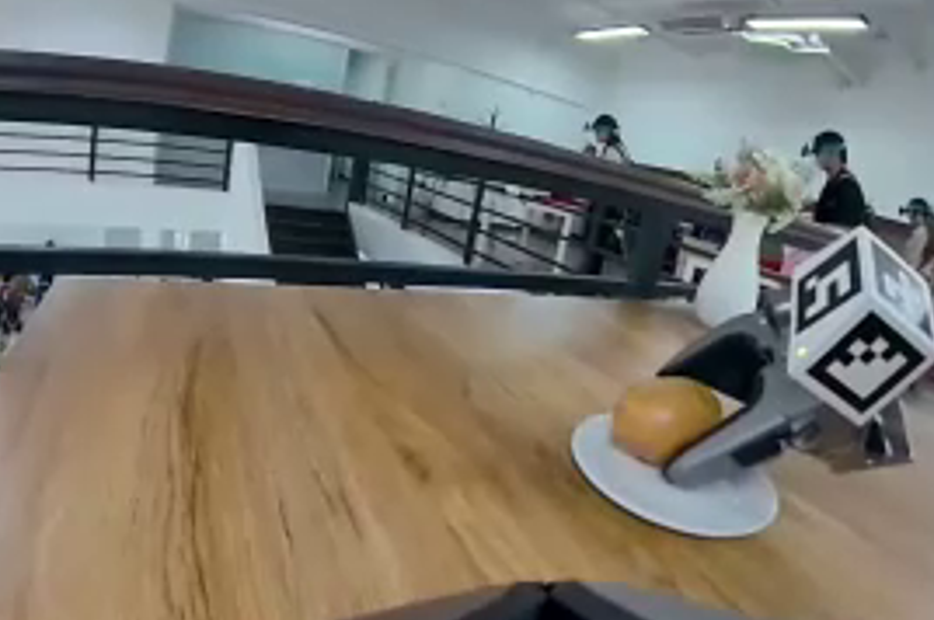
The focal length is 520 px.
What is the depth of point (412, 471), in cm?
30.3
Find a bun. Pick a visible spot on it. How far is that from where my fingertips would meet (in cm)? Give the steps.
Where the fingertips would meet: at (564, 556), depth ~ 11.0 cm
Bun: at (674, 419), depth ~ 34.5 cm
Ahead = object depth - fingertip depth = 34.5 - 11.0 = 23.5 cm
Right of the fingertips ~ 9.1 cm
Down from the fingertips ~ 1.8 cm
Distance = sqrt(ahead**2 + right**2 + down**2) = sqrt(23.5**2 + 9.1**2 + 1.8**2) = 25.3 cm
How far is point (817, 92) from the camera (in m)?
4.479
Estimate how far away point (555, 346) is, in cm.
58.9
